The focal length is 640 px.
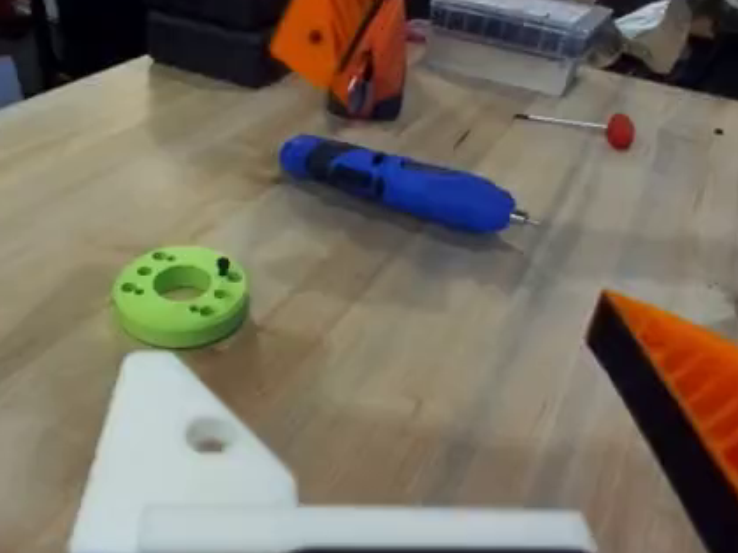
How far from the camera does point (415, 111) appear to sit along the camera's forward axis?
2.426 feet

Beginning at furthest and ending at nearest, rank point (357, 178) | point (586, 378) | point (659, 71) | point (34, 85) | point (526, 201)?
1. point (34, 85)
2. point (659, 71)
3. point (526, 201)
4. point (357, 178)
5. point (586, 378)

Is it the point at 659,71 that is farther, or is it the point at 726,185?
the point at 659,71

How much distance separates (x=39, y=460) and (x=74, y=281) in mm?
152

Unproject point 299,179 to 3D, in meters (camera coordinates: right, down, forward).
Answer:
(-0.064, -0.088, 0.582)

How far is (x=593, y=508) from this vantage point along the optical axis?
0.344 m

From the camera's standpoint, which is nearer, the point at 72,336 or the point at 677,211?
the point at 72,336

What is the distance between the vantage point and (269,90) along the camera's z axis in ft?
2.438

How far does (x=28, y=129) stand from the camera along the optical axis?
23.64 inches

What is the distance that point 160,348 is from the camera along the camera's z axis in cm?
38.8

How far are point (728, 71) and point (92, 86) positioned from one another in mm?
1506

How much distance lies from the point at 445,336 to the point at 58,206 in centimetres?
32.6

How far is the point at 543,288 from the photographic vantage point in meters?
0.493

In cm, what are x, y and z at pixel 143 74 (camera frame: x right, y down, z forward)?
(-27.0, -24.2, 74.2)

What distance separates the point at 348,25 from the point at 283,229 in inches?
8.30

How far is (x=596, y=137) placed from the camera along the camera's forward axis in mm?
732

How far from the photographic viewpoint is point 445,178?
0.525 meters
